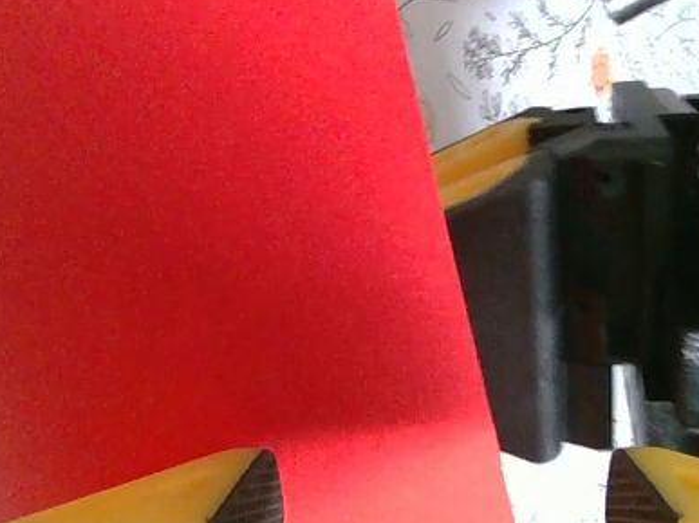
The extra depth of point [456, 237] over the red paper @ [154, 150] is 3.2 centimetres.
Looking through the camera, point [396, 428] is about 10.7 centimetres away.
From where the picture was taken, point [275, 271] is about 9.8 centimetres away.
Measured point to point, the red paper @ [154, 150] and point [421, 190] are 3.5 centimetres apart.
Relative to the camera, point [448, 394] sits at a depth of 10.6 centimetres.
